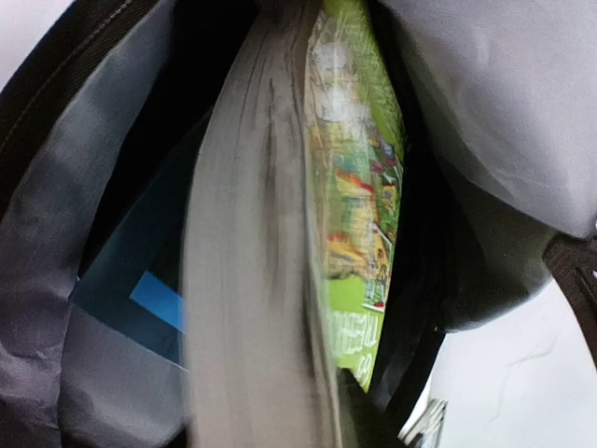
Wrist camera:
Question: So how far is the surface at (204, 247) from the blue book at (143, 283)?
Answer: 5.2 cm

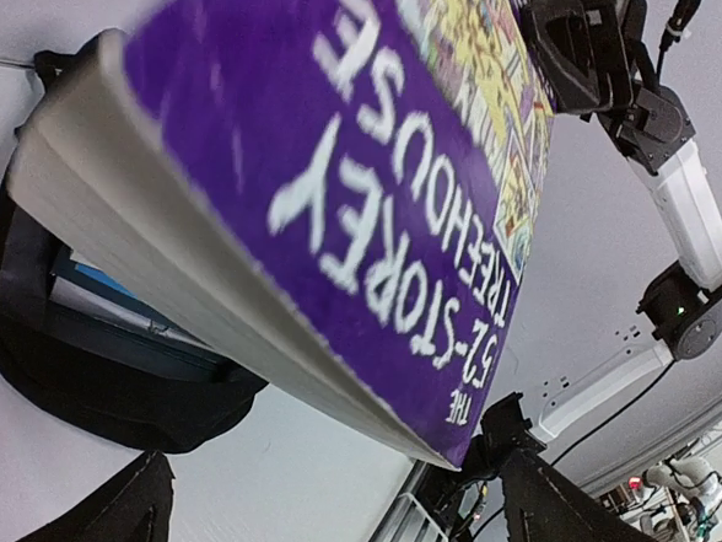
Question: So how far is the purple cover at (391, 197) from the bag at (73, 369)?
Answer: 24.2 cm

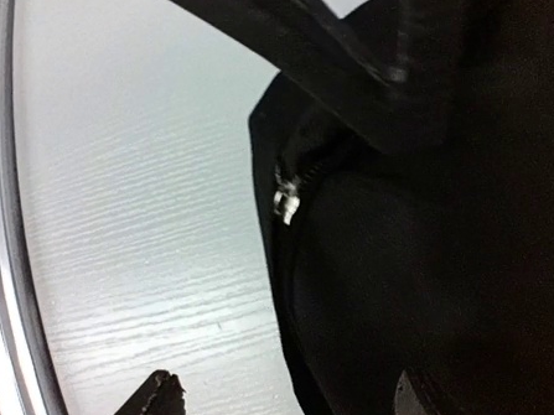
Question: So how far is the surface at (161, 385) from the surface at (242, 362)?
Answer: 13.0 cm

